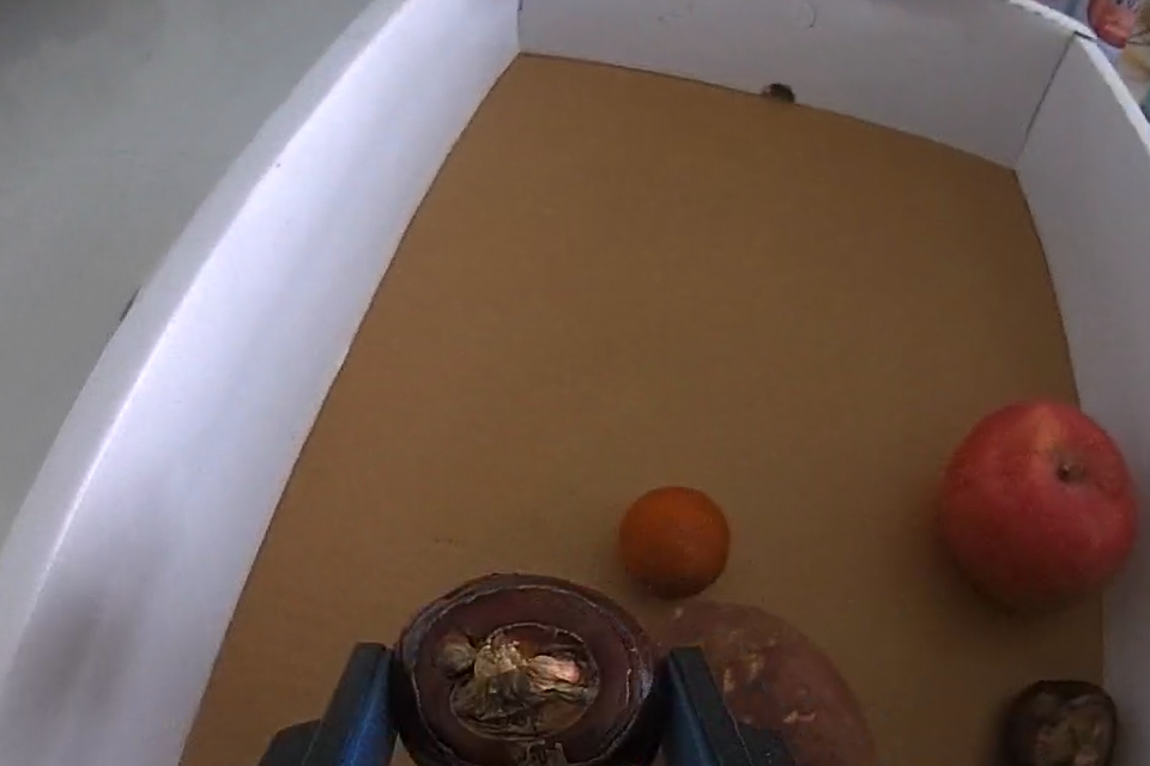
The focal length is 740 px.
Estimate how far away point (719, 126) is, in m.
0.317
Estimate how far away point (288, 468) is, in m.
0.230
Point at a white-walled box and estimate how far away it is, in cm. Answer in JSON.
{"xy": [353, 163], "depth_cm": 21.6}
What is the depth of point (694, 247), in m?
0.278
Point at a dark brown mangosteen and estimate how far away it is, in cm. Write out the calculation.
Location: (533, 725)
Opposite edges: (393, 707), (663, 707)
Size in pixels = 663 − 393 = 270 px
True size ≈ 4.1 cm
Depth = focal length × true size ÷ size in pixels = 740 × 4.1 ÷ 270 = 11.2 cm
